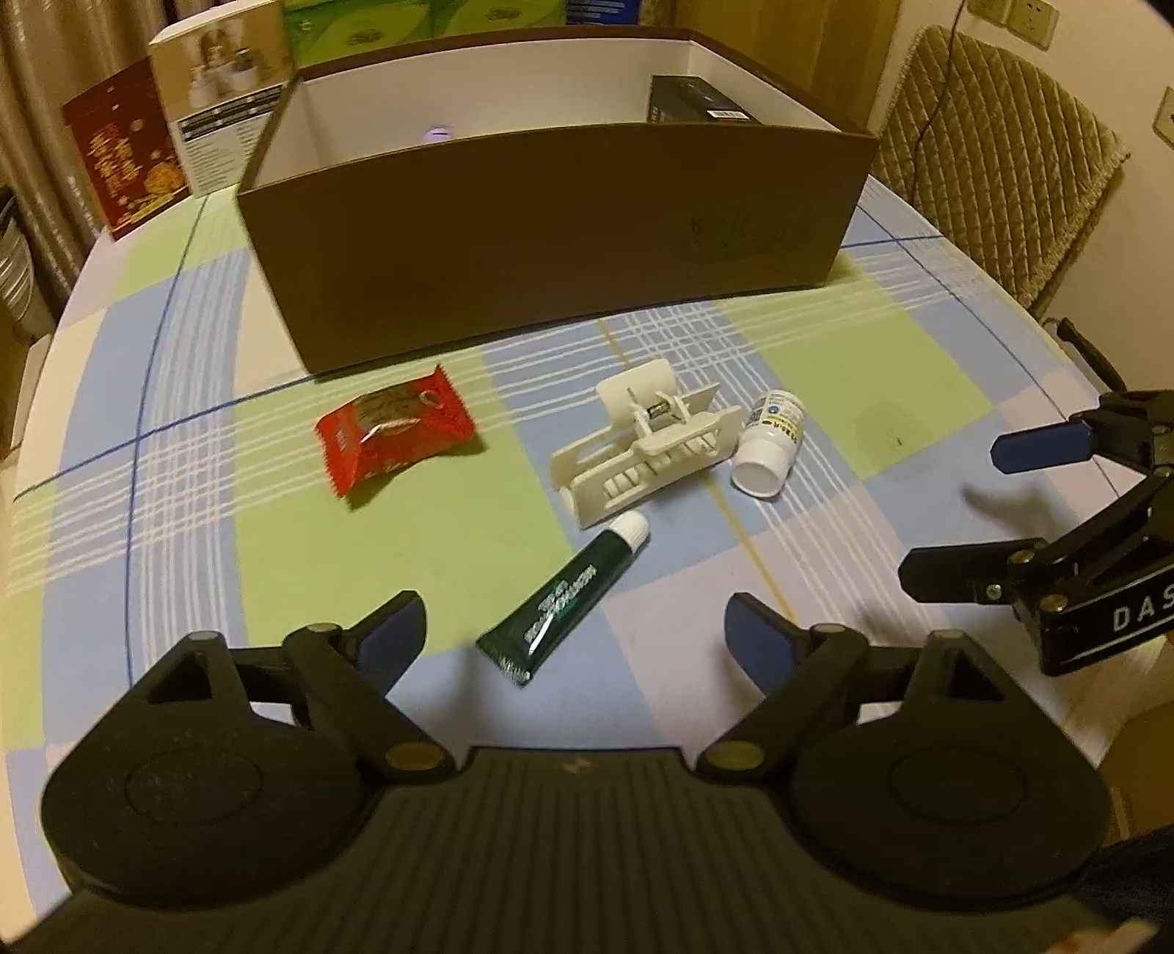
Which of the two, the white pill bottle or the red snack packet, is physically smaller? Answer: The white pill bottle.
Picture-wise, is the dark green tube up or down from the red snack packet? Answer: Down.
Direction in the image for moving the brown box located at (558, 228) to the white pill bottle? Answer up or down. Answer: Down.
